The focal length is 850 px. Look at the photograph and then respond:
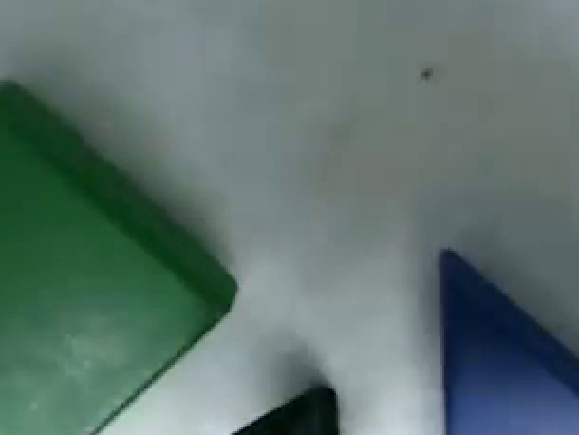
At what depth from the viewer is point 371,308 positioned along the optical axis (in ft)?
0.348

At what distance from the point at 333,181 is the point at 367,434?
0.035 metres

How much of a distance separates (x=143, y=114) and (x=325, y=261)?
0.027 meters

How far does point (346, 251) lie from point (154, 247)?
2.3 cm

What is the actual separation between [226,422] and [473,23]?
0.059m

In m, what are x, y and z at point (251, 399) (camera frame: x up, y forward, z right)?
(-0.024, 0.112, -0.005)

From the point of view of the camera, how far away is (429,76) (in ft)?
0.318

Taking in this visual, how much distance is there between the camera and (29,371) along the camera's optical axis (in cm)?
10.6

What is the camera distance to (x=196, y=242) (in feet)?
0.347

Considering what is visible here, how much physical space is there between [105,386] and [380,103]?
0.156 ft

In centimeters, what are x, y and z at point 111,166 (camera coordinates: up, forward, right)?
(0.6, 10.3, -2.1)

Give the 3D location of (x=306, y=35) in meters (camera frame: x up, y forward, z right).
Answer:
(0.020, 0.096, 0.002)

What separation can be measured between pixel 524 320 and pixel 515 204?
1.5cm

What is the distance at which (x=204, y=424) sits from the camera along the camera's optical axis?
0.114 m

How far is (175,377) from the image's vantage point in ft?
0.366

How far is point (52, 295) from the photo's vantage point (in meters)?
0.102

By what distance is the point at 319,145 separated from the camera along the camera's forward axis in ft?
0.328

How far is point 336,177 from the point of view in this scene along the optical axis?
3.98 inches
